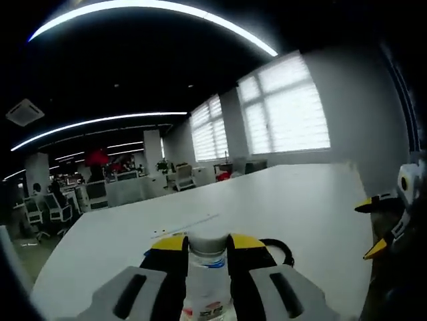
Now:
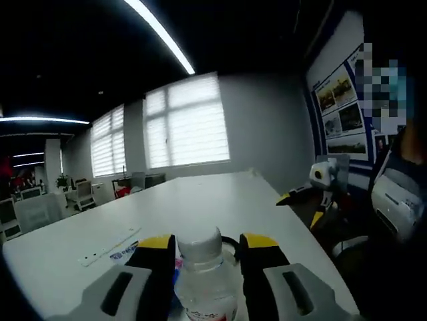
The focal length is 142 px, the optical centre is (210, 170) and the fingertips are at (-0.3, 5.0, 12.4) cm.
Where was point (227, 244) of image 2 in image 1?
[273, 247]
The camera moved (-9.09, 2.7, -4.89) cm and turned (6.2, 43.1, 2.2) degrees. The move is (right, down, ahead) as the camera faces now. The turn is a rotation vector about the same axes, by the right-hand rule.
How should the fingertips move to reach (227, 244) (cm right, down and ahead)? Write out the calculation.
Same point in image 1: (273, 247)
Lens distortion: too large to triangulate
Depth by eye ≈ 34.3 cm
Right of the camera ≈ 4.6 cm
Down from the camera ≈ 20.0 cm
From the fingertips = (right, down, depth) - fingertips = (4.6, 20.0, 34.3) - (-0.3, 5.0, 12.4) = (4.9, 15.0, 21.9) cm
Between the fingers? no
